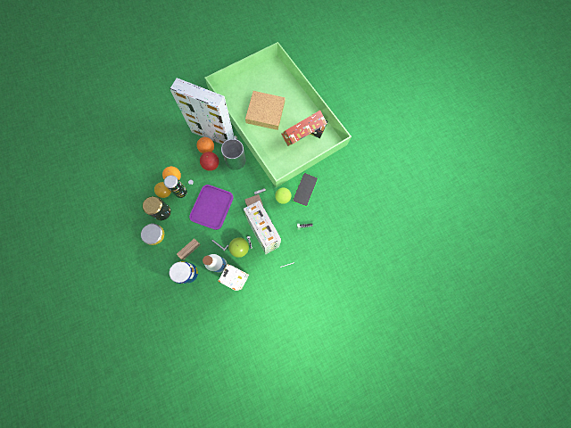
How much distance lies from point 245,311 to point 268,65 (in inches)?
46.06

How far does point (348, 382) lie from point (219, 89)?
1.388 m

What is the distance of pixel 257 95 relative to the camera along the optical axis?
1274mm

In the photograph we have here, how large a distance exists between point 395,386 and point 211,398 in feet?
2.274

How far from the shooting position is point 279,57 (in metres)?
1.374

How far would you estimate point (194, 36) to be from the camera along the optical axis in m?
1.388

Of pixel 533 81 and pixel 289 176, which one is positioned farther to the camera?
pixel 533 81

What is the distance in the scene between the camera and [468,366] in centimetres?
106.9

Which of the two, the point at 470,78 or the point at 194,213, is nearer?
the point at 194,213

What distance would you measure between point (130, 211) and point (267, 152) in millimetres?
637

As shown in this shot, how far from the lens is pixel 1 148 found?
1.182 meters

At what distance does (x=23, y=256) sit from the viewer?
1.077 meters

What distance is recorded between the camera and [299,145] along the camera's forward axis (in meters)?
1.264

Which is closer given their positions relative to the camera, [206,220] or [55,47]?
[206,220]

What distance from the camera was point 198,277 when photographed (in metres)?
1.094

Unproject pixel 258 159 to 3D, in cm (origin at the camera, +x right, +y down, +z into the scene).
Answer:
(-12.0, -24.2, 120.0)

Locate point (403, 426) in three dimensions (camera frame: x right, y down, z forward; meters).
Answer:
(0.436, 0.786, 1.004)
